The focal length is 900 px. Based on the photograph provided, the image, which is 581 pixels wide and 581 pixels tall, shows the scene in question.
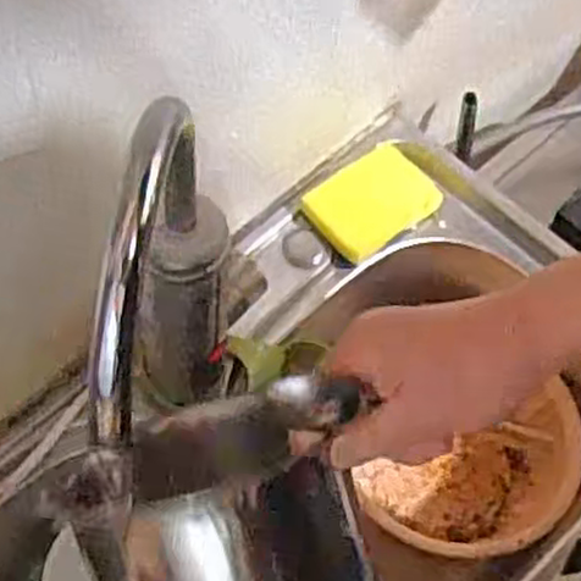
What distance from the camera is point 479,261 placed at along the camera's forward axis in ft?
2.600

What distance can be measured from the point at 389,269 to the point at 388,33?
0.192 m

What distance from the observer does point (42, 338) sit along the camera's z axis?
62.4 centimetres

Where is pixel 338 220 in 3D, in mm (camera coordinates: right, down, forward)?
(41, -60, 774)

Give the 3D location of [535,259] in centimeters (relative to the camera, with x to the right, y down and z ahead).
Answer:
(20.7, -2.6, 78.1)

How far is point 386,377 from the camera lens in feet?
1.464

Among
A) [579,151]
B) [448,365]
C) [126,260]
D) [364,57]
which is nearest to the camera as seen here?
[126,260]

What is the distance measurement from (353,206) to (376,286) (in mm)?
71

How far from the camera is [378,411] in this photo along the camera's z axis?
1.471 ft

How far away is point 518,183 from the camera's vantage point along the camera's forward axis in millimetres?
1168

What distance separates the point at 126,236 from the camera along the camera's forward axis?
1.200ft

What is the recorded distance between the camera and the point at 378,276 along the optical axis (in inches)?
30.54

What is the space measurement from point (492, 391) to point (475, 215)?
1.251 ft

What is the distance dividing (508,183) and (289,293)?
519mm

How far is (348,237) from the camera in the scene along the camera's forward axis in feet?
2.552

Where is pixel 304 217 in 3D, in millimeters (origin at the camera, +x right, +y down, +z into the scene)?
(11, -61, 770)

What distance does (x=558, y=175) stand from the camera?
1167 mm

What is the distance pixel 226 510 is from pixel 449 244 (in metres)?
0.428

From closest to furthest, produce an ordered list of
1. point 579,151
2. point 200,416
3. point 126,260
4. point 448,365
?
1. point 126,260
2. point 448,365
3. point 200,416
4. point 579,151

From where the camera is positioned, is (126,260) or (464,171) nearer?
(126,260)

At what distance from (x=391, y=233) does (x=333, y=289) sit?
75 mm

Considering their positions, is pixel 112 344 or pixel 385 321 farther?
pixel 385 321

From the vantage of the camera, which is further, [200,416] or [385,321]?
[200,416]
